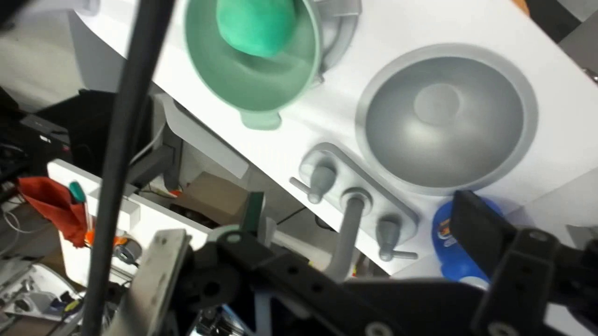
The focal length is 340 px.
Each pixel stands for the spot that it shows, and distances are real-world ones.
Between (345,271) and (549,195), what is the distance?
0.22 metres

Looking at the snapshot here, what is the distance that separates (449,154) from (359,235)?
0.508 ft

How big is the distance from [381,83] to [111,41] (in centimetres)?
32.3

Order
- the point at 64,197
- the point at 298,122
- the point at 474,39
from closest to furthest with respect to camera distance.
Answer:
the point at 474,39, the point at 298,122, the point at 64,197

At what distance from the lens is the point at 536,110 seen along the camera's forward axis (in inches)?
12.09

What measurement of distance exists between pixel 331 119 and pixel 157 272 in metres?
0.30

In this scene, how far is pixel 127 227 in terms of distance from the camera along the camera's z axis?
3.398 feet

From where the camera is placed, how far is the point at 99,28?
0.41 meters

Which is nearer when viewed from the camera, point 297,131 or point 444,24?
point 444,24

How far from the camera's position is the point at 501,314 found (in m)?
0.07

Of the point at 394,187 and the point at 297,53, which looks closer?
the point at 297,53

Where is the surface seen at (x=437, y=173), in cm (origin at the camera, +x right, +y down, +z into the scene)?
(14.9, 0.5, 36.8)

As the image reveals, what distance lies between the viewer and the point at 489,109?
12.66 inches

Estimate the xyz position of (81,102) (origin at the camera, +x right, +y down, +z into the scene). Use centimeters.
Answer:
(-84.8, -25.7, 134.2)

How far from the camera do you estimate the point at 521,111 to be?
1.020ft

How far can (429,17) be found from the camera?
0.963 feet

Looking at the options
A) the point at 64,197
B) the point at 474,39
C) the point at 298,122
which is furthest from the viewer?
the point at 64,197

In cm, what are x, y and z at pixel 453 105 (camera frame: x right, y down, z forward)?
(14.9, -6.1, 33.1)

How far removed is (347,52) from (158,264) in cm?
28.1

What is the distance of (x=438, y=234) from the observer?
365 mm

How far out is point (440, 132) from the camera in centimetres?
35.0

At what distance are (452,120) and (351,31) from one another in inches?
5.24

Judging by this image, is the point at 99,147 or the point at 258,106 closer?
the point at 258,106
